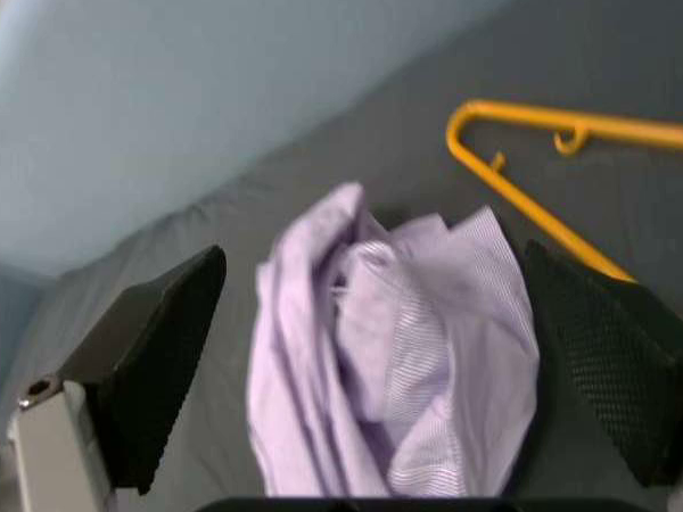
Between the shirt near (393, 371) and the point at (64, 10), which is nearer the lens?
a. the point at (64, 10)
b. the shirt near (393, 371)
b
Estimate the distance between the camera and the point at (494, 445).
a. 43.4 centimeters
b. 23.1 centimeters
b
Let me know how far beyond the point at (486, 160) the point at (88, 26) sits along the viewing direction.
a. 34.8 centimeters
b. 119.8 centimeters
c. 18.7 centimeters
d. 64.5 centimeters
c
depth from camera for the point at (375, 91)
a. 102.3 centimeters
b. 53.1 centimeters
b
